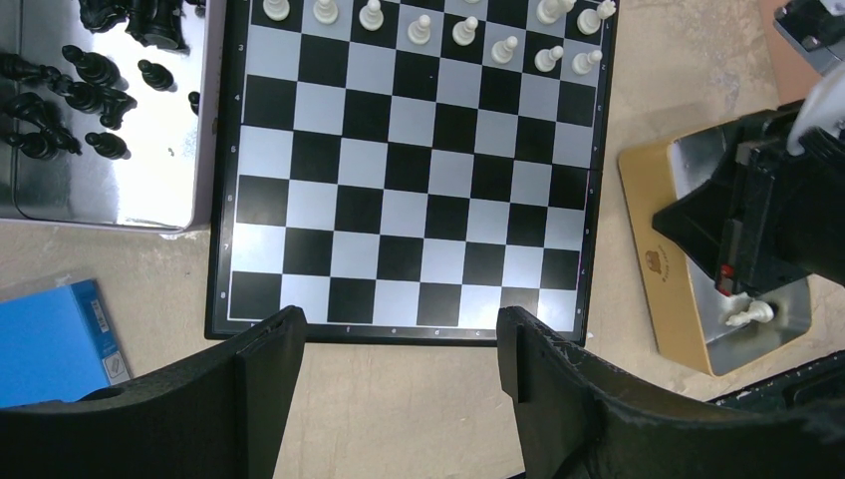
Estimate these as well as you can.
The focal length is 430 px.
how far the board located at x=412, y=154 from gripper fingers

roughly 176 millimeters

